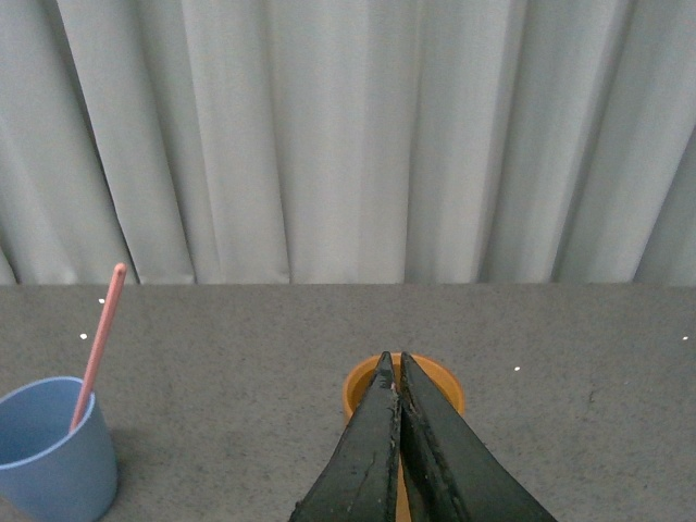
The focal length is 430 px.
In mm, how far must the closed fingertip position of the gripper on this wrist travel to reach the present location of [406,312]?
488

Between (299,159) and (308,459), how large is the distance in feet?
1.20

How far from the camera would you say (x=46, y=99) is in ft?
1.66

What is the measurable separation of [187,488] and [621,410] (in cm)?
42.4

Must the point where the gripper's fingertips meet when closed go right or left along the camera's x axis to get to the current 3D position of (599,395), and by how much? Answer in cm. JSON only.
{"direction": "right", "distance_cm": 25.9}

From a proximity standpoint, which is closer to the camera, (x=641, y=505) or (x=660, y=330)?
(x=641, y=505)

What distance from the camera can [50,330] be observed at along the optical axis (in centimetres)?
55.2

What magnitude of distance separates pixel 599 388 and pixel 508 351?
0.328 feet

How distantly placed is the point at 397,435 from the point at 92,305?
2.070 ft

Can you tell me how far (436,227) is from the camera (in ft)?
2.09

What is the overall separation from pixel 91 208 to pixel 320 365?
1.236 feet

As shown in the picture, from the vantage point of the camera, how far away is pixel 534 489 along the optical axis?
36.7cm

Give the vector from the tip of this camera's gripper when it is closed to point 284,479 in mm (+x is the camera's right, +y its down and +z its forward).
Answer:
(-64, 163, 275)

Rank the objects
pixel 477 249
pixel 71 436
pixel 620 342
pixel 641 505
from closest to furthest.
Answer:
pixel 71 436, pixel 641 505, pixel 620 342, pixel 477 249

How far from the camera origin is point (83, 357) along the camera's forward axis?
509 millimetres

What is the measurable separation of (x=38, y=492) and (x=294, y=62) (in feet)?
1.56

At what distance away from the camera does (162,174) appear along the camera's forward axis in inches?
21.85

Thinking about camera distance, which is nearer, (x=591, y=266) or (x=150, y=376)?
(x=150, y=376)

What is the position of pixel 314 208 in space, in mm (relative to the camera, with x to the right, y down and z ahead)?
(-46, -81, 601)

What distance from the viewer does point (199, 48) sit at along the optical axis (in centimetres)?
46.5

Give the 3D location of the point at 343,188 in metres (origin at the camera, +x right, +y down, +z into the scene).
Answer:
(-0.007, -0.103, 0.573)

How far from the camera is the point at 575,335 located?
1.770 ft

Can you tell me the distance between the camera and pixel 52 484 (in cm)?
29.7

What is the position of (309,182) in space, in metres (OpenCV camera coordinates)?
(-0.052, -0.113, 0.583)

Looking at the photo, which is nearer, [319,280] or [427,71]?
[427,71]

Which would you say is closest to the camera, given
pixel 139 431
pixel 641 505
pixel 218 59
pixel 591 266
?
pixel 641 505

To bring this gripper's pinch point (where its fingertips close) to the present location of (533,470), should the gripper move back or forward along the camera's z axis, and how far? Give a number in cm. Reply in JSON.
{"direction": "forward", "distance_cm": 28.1}
